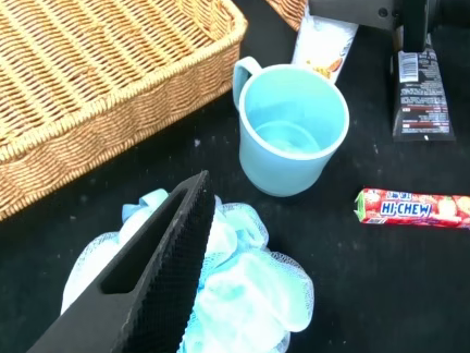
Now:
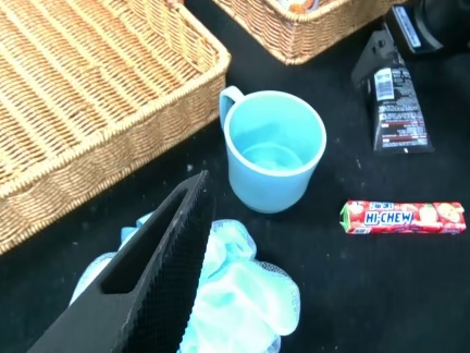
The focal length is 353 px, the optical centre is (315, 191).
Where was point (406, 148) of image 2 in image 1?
[426, 135]
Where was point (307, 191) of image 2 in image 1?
[321, 175]
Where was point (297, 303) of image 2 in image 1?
[310, 298]
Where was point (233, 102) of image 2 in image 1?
[249, 75]
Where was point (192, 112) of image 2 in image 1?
[202, 83]
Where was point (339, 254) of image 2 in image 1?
[352, 244]
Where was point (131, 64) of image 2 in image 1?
[137, 26]
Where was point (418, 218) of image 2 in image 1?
[436, 211]
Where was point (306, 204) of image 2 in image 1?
[319, 189]
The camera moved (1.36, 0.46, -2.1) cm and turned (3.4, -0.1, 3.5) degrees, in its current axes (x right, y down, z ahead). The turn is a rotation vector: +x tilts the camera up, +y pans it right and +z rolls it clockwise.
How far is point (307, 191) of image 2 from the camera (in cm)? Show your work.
Same point in image 1: (321, 175)
Lens distortion: small
Corrected for the turn = (321, 175) rotated by (-3.4, 0.1, -3.5) degrees = (321, 196)
Shift in x = 321 − 307 = 14 px
Pixels from centre = 321 − 315 = 6 px
Depth = (focal length × move right − pixels from centre × move ahead) ÷ shift = (353 × 1.36 − 6 × (-2.1)) ÷ 14 = (480.08 − (-12.6)) ÷ 14 = 492.68 ÷ 14 = 35.2 cm
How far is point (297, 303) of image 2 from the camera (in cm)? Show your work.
Same point in image 1: (310, 298)
Lens distortion: small
Corrected for the turn = (310, 298) rotated by (-3.4, 0.1, -3.5) degrees = (318, 321)
Shift in x = 318 − 297 = 21 px
Pixels from centre = 318 − 315 = 3 px
Depth = (focal length × move right − pixels from centre × move ahead) ÷ shift = (353 × 1.36 − 3 × (-2.1)) ÷ 21 = (480.08 − (-6.3)) ÷ 21 = 486.38 ÷ 21 = 23.2 cm
